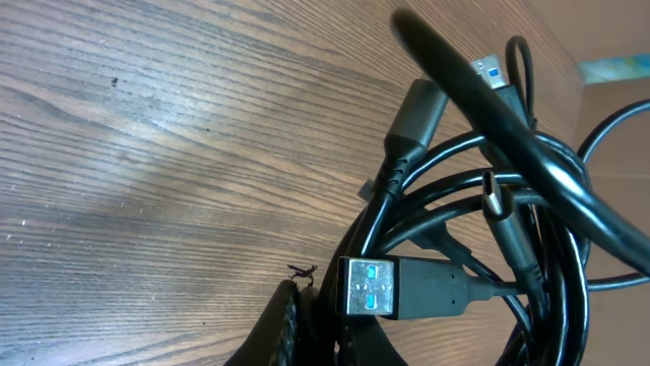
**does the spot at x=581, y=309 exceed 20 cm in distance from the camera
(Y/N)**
N

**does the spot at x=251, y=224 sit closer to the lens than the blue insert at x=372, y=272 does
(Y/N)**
N

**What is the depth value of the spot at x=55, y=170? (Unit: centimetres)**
21 cm

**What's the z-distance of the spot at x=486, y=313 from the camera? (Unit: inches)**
23 in

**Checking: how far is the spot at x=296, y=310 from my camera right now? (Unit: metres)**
0.08 m

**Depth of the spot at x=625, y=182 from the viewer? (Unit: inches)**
26 in

